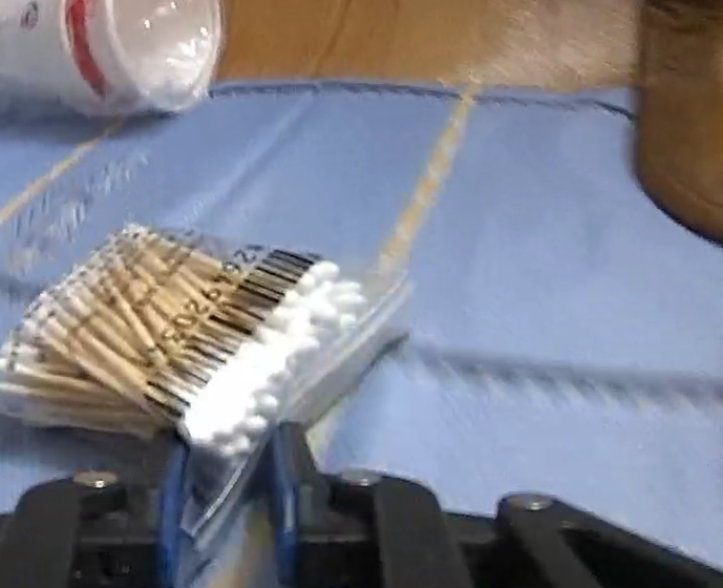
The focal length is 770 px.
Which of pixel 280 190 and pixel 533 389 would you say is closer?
pixel 533 389

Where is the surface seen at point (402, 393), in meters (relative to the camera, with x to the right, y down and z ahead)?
(0.010, 0.023, 0.180)

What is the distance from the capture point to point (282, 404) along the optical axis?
0.455 ft

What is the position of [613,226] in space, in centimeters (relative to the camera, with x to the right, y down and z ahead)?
(7.8, -2.0, 23.1)

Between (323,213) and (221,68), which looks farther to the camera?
(221,68)

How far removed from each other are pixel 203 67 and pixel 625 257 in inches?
8.50

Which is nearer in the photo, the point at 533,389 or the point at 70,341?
the point at 70,341

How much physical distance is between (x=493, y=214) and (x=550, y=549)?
0.169m

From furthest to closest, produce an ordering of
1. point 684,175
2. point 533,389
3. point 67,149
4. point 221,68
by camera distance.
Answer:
point 221,68, point 67,149, point 684,175, point 533,389

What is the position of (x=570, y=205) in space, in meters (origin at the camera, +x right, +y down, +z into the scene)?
(0.067, -0.027, 0.242)

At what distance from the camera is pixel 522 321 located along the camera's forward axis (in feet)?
0.648

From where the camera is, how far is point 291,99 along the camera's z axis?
0.327 meters

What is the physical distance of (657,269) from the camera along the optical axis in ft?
0.694

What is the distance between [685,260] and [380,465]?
0.370 ft

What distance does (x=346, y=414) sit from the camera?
174 millimetres

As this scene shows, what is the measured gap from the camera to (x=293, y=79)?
347 mm

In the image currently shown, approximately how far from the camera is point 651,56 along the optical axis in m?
0.312

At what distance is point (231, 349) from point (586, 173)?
0.163 meters

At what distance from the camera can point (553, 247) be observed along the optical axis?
0.224 m

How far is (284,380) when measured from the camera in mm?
139

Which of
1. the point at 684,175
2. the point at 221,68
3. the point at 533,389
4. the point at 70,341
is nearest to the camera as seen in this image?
the point at 70,341

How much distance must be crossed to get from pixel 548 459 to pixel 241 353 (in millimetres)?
70

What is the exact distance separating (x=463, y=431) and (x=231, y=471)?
60mm
